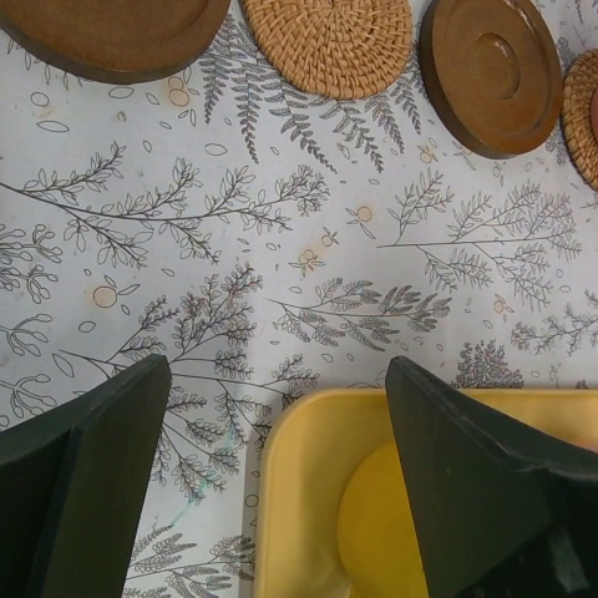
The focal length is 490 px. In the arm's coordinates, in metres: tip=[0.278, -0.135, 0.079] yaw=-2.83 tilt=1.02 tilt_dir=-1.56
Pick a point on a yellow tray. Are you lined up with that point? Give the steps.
Yellow tray: pixel (317, 445)
Going straight down, the gripper lands at: (208, 359)
Gap right in the picture: about 0.053 m
Gap up in the picture: about -0.041 m
Picture right, in the arm's axes = (cos(yaw), sin(yaw)) = (cos(-2.83), sin(-2.83)) = (-0.952, -0.307)
Picture up, in the arm's axes = (-sin(yaw), cos(yaw)) = (0.307, -0.952)
Move = gap right * picture right + gap up * picture up = 0.053 * (-0.952, -0.307) + (-0.041) * (0.307, -0.952) = (-0.063, 0.023) m
Target = tip + move = (0.278, -0.135) + (-0.063, 0.023) = (0.215, -0.112) m
Distance to move = sqrt((-0.063)^2 + 0.023^2) = 0.067 m
Lined up (within 0.02 m)? 0.067 >= 0.02, so no
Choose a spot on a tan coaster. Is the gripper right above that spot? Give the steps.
Tan coaster: pixel (339, 49)
Going straight down, the gripper lands at: (208, 359)
Gap right in the picture: about 0.061 m
Gap up in the picture: about 0.155 m
Picture right, in the arm's axes = (cos(yaw), sin(yaw)) = (cos(-2.83), sin(-2.83)) = (-0.952, -0.307)
Picture up, in the arm's axes = (-sin(yaw), cos(yaw)) = (0.307, -0.952)
Move = gap right * picture right + gap up * picture up = 0.061 * (-0.952, -0.307) + 0.155 * (0.307, -0.952) = (-0.010, -0.166) m
Target = tip + move = (0.278, -0.135) + (-0.010, -0.166) = (0.268, -0.301) m
Distance to move = sqrt((-0.010)^2 + (-0.166)^2) = 0.166 m
Lined up (within 0.02 m)? 0.166 >= 0.02, so no
